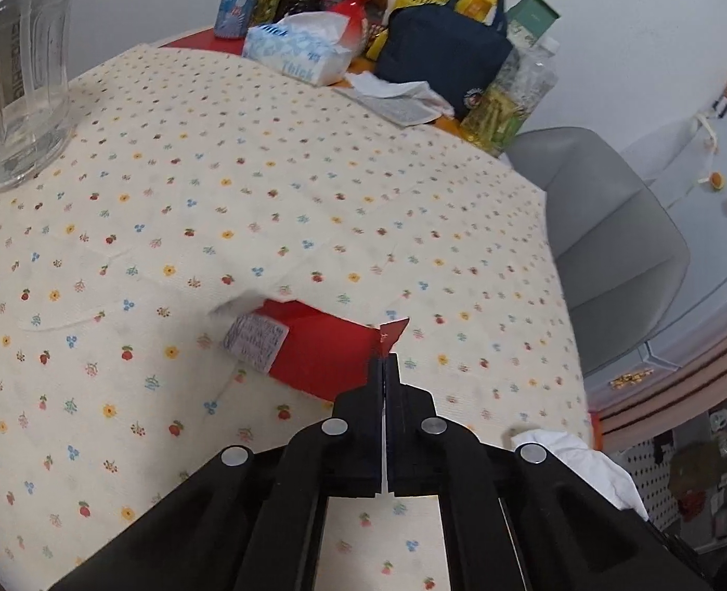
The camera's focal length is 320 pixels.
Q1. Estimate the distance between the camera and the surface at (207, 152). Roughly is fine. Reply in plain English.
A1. Roughly 22 cm from the viewpoint.

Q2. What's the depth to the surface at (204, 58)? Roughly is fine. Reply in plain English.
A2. Looks like 32 cm.

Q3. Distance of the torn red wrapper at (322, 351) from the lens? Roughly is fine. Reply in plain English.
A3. I'd estimate 15 cm.

